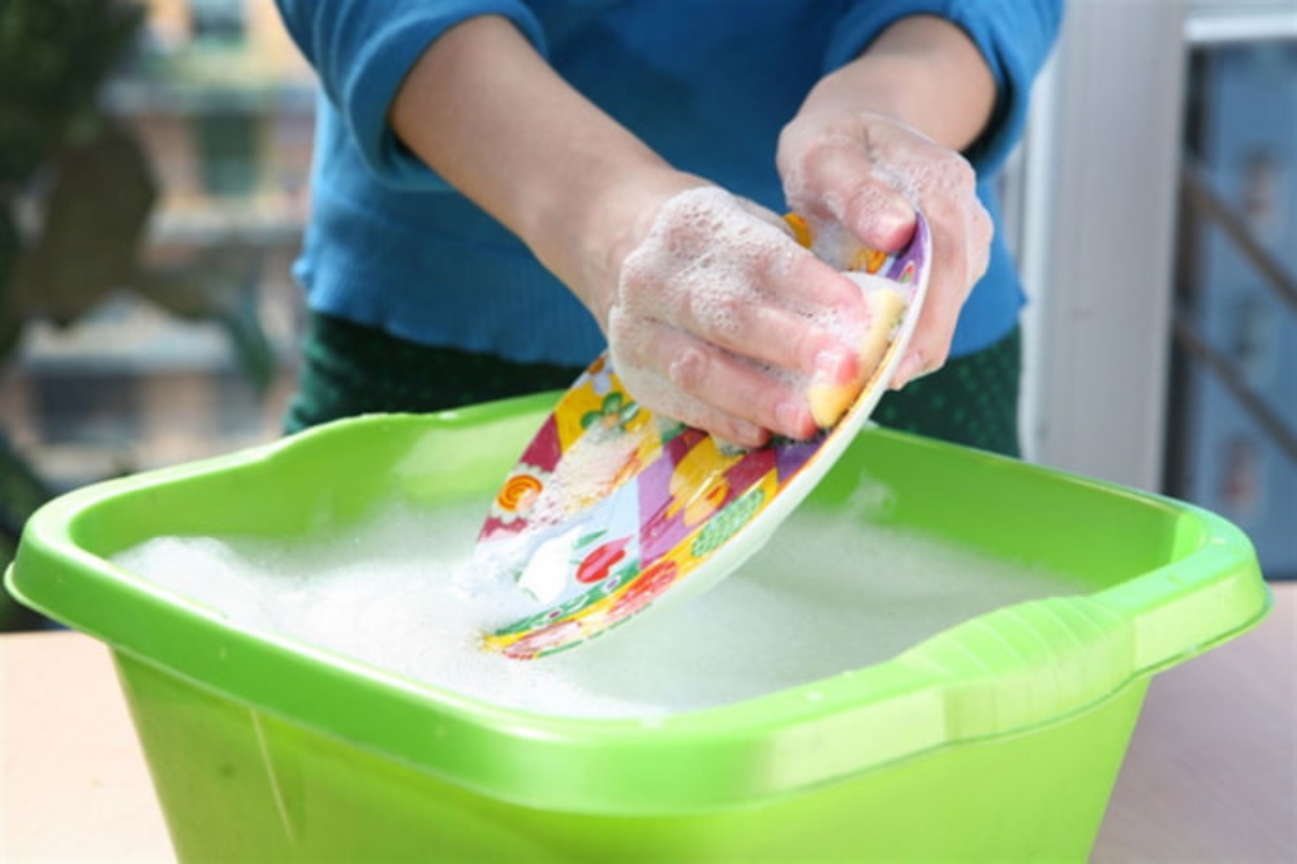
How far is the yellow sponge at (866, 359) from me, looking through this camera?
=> 83.1 cm.
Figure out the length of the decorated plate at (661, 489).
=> 21.0 cm.
